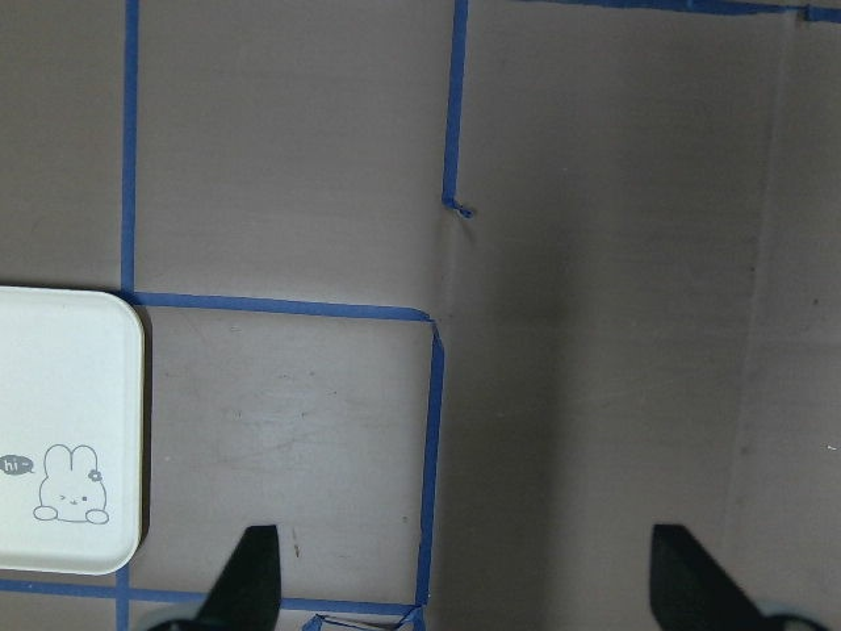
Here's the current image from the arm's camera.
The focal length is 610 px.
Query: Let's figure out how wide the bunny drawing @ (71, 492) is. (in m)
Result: ~0.048 meters
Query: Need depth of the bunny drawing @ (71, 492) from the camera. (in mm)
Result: ~482 millimeters
